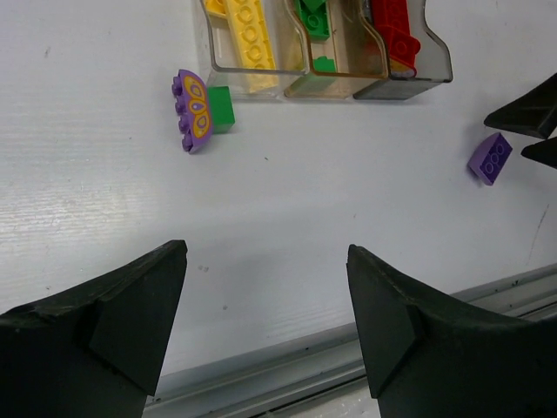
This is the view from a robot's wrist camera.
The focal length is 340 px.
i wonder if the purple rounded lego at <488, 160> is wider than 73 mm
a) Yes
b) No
b) No
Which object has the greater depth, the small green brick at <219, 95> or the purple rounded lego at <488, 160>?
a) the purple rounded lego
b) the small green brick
a) the purple rounded lego
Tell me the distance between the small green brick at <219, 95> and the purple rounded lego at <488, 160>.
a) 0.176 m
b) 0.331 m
b) 0.331 m
